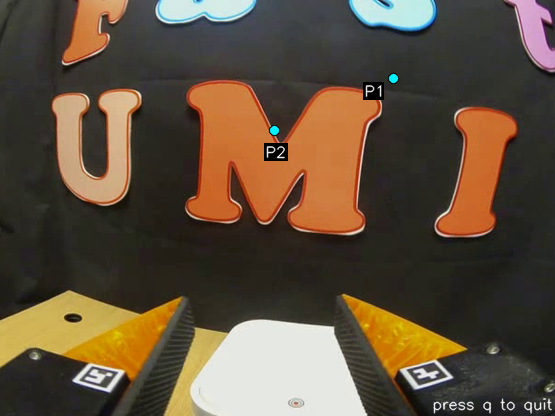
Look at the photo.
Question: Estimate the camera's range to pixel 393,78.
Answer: It's 47.1 cm away.

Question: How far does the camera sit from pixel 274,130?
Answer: Depth: 53.0 cm.

